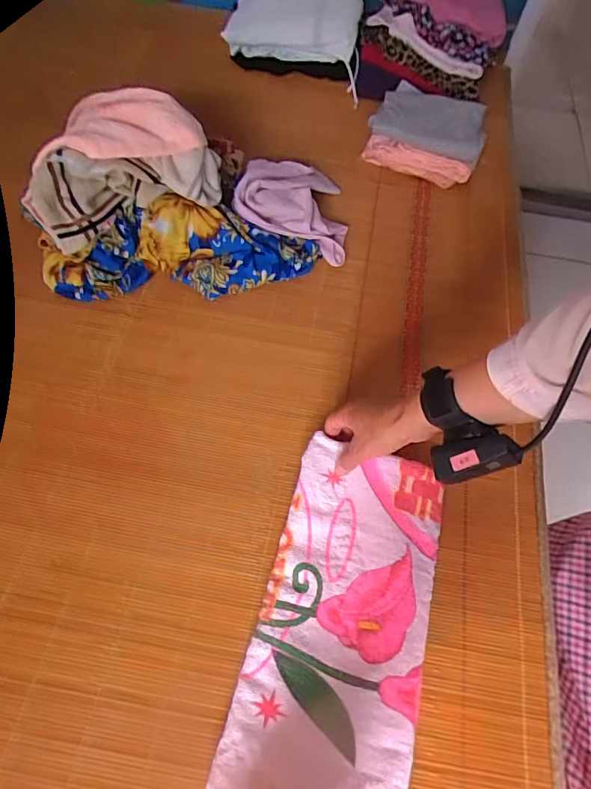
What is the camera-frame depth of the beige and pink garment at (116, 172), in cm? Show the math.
Opposite edges: (20, 200), (207, 138)
True size across the line of sight: about 26.9 cm
Size in pixels = sqrt((207 - 20)^2 + (200 - 138)^2) = 197 px
Focal length: about 460 px
Distance from the camera = focal length * true size / size in pixels = 460 * 26.9 / 197 = 62.8 cm
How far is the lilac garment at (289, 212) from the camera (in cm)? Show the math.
Opposite edges: (240, 176), (347, 232)
True size across the line of sight: about 18.6 cm
Size in pixels = sqrt((347 - 240)^2 + (232 - 176)^2) = 121 px
Distance from the camera = focal length * true size / size in pixels = 460 * 18.6 / 121 = 70.7 cm
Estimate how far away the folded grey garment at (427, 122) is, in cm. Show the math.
Opposite edges: (376, 111), (484, 143)
True size across the line of sight: about 19.7 cm
Size in pixels = sqrt((484 - 376)^2 + (143 - 111)^2) = 113 px
Distance from the camera = focal length * true size / size in pixels = 460 * 19.7 / 113 = 80.2 cm
